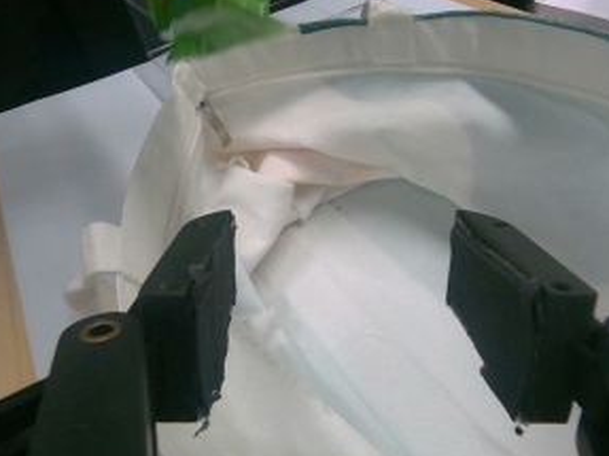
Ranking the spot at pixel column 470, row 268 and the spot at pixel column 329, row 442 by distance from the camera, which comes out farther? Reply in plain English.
The farther one is the spot at pixel column 329, row 442.
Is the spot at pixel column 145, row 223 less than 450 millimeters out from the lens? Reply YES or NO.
YES
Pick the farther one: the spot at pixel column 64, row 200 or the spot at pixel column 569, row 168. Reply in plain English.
the spot at pixel column 64, row 200
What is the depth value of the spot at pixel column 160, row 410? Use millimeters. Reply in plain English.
About 75 millimeters from the camera.
